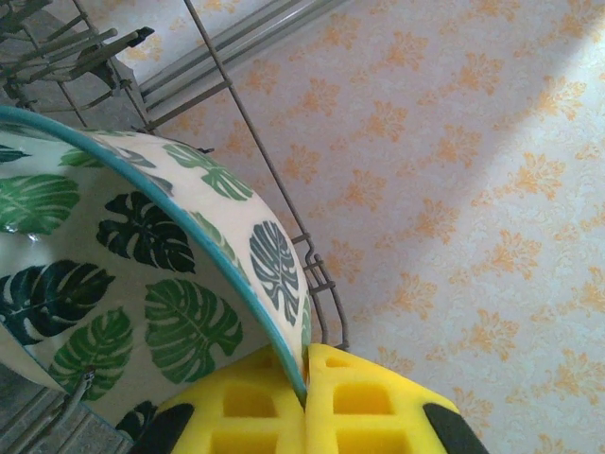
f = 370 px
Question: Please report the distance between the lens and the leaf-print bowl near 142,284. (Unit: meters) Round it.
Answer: 0.14 m

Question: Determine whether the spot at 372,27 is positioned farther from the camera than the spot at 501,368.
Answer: Yes

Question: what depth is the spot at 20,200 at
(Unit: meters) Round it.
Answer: 0.11 m

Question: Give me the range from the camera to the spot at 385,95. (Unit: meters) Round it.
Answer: 0.48 m

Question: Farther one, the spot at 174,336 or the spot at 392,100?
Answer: The spot at 392,100

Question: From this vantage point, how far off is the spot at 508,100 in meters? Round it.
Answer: 0.44 m

